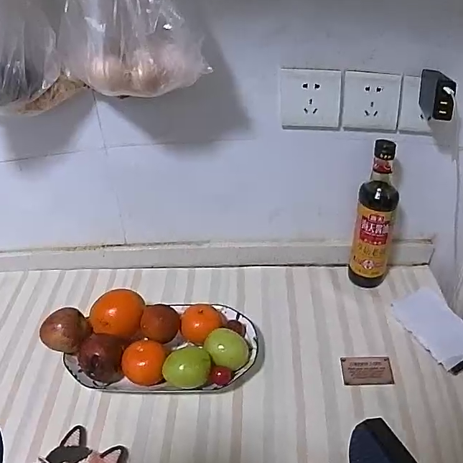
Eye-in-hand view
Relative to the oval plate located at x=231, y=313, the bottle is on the right in the image.
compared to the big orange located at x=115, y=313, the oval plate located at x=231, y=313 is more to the right in this shot.
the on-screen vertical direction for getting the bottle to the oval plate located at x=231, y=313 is down
